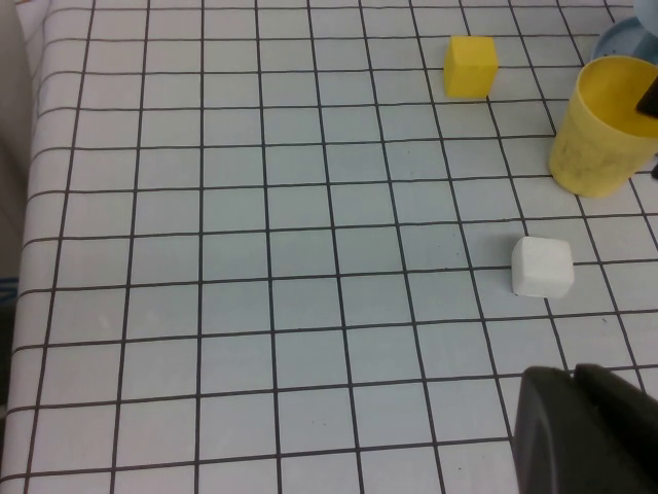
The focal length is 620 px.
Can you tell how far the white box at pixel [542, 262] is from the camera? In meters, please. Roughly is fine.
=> 0.52 meters
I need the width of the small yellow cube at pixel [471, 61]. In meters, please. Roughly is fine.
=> 0.05 meters
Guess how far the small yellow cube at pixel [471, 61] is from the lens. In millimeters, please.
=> 628 millimeters
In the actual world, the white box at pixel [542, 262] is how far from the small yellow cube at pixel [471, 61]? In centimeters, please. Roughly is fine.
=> 23 centimeters
